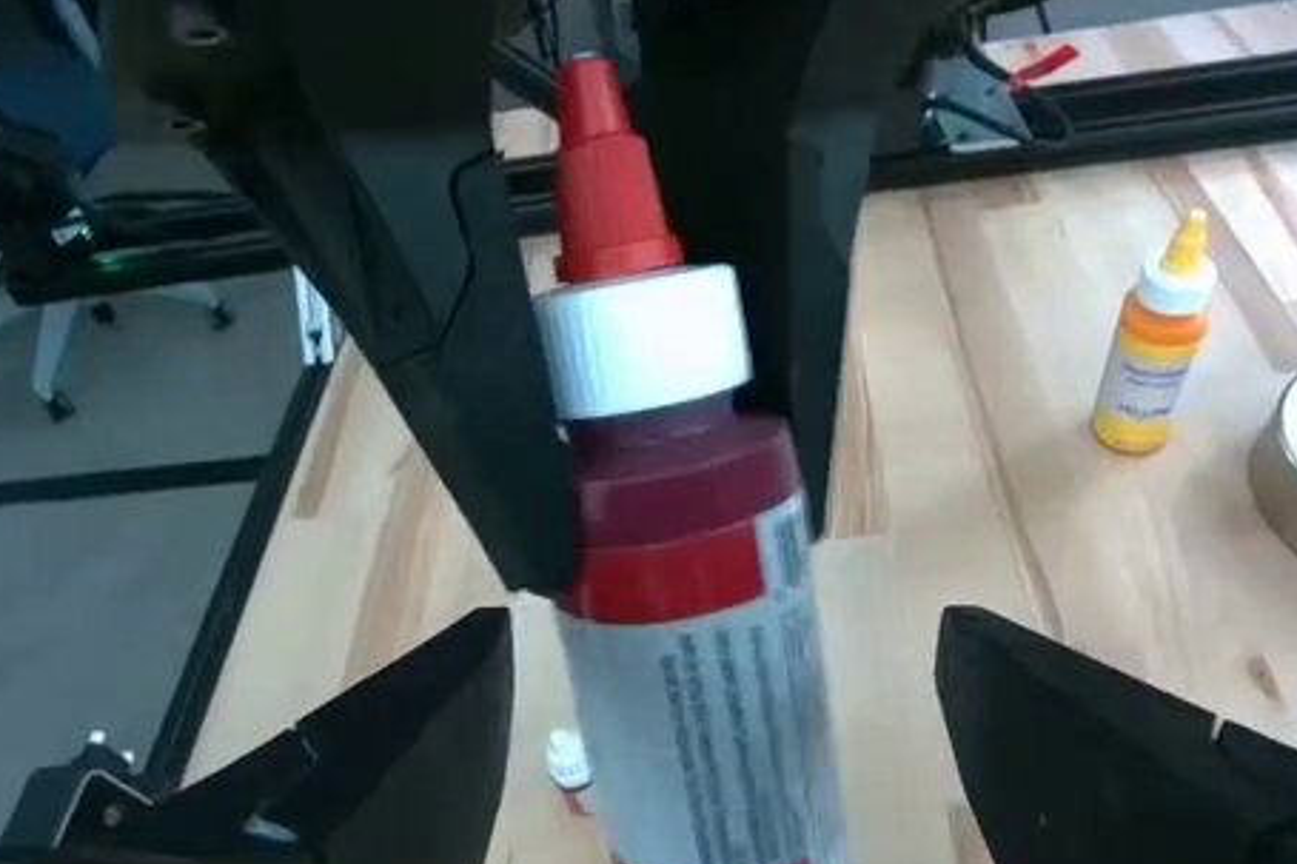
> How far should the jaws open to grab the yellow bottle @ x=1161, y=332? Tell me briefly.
I'd put it at 1.3 in.
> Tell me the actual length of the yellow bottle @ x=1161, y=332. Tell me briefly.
4.5 in.
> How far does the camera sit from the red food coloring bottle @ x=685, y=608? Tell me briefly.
It's 4.2 in away.
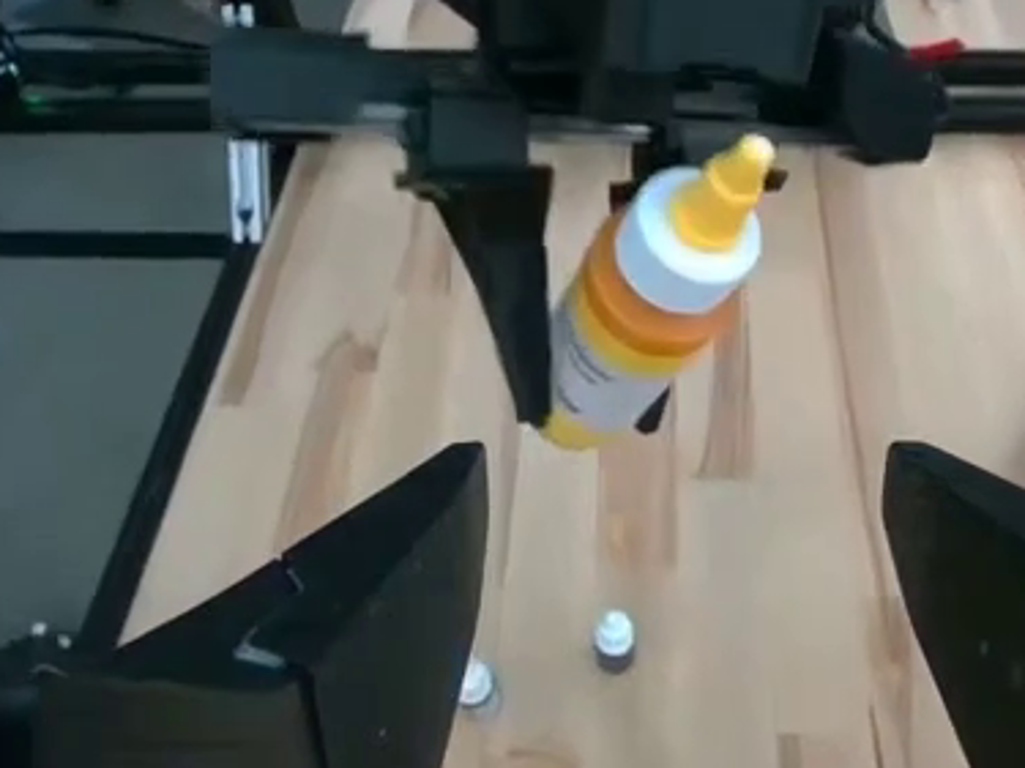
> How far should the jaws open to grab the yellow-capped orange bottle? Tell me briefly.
I'd put it at 1.2 in.
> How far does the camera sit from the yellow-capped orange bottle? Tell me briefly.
It's 7.0 in away.
